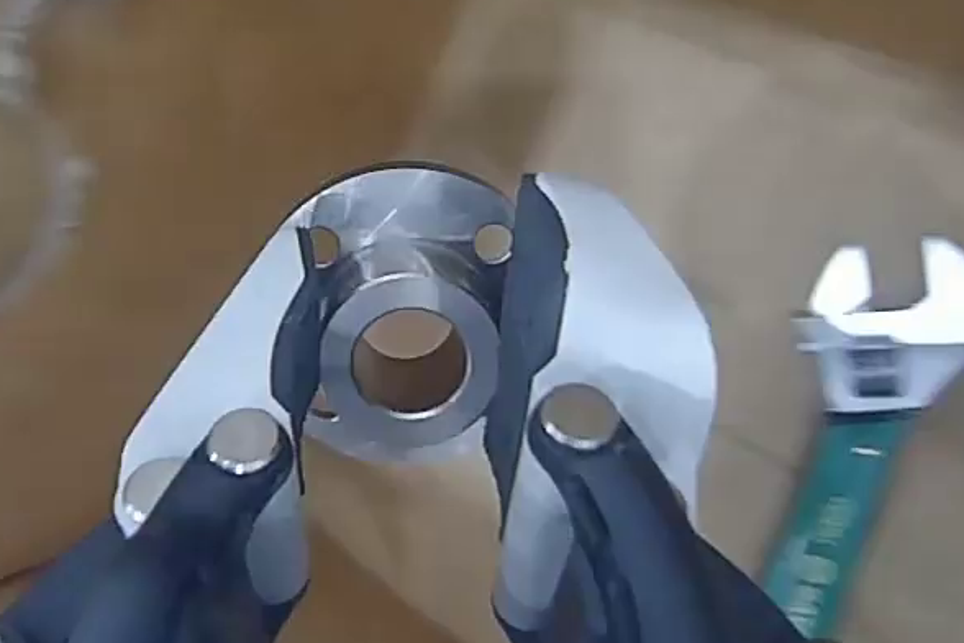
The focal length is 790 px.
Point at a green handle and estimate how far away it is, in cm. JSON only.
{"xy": [810, 574], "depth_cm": 19.9}
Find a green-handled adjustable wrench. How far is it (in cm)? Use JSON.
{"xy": [889, 364], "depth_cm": 19.2}
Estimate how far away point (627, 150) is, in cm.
23.1
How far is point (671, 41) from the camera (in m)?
0.22
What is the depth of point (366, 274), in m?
0.12
